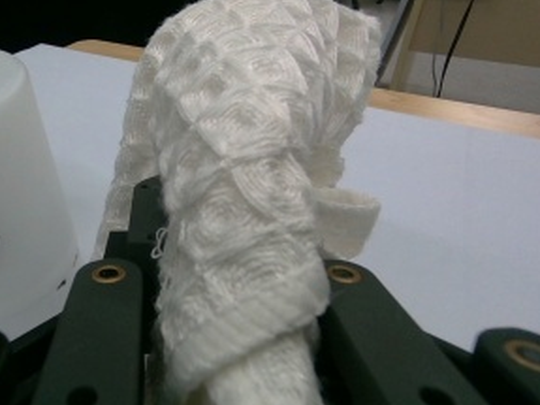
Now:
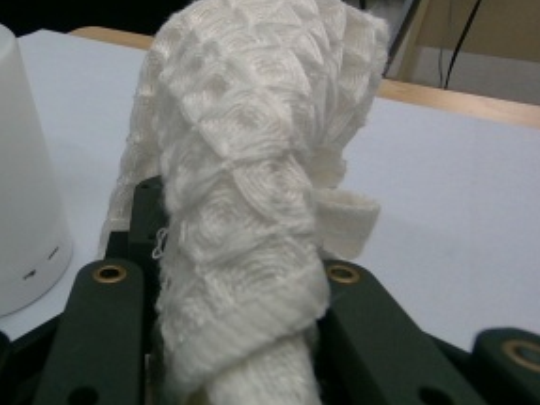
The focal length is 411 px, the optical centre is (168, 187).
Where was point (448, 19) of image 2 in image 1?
[440, 25]
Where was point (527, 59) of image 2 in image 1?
[519, 62]
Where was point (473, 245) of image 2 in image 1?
[467, 254]
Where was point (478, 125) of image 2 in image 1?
[471, 133]
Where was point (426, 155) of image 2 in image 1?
[420, 165]
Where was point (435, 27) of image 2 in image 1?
[428, 32]
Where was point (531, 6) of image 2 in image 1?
[521, 11]
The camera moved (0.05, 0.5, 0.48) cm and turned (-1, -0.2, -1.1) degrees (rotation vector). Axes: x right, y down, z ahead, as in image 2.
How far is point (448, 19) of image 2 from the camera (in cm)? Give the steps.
Same point in image 1: (440, 25)
Lens distortion: small
Corrected for the turn = (440, 25) rotated by (1, 0.2, 1.1) degrees = (447, 22)
Disparity in y = 22 - 19 = 3 px, too small to triangulate
Depth ≈ 128.4 cm
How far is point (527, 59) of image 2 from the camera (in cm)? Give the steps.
Same point in image 1: (519, 62)
Lens distortion: small
Corrected for the turn = (519, 62) rotated by (1, 0.2, 1.1) degrees = (526, 61)
Disparity in y = 61 - 59 = 2 px, too small to triangulate
Depth ≈ 120.6 cm
